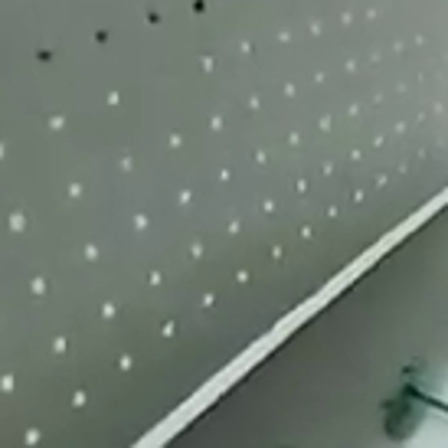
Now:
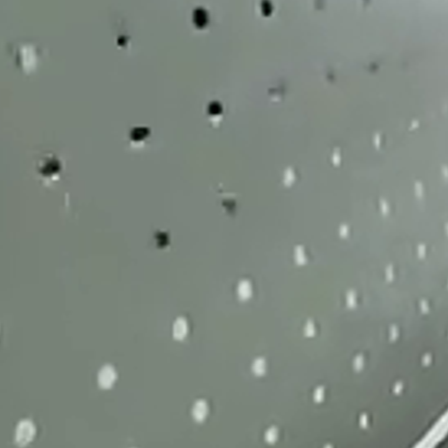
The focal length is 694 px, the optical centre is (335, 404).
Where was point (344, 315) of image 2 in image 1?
[219, 186]
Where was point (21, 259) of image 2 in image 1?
out of view
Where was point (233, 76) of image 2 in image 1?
[117, 2]
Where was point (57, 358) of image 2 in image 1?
out of view
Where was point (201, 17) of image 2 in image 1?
out of view
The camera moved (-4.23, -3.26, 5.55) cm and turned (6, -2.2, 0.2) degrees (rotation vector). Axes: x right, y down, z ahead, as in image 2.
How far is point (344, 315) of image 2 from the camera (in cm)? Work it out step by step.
Same point in image 1: (219, 186)
Lens distortion: too large to triangulate
Depth by eye ~ 24.3 cm
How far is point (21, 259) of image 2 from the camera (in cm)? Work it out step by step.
Same point in image 1: out of view, so can't triangulate
Depth by eye ~ 13.4 cm
